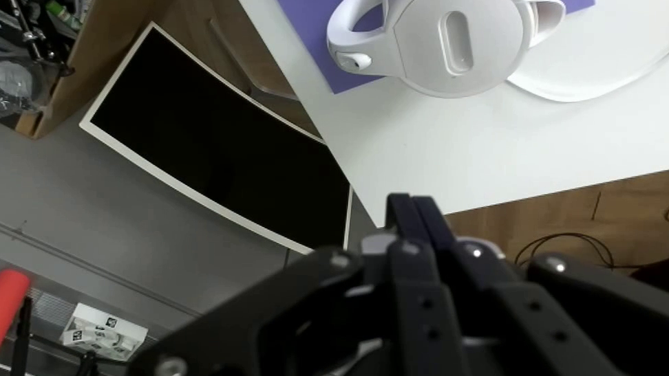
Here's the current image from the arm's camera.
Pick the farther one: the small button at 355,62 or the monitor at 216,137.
That would be the monitor.
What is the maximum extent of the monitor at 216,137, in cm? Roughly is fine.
I'd guess 72 cm.
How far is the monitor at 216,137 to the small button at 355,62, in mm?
912 mm or so.
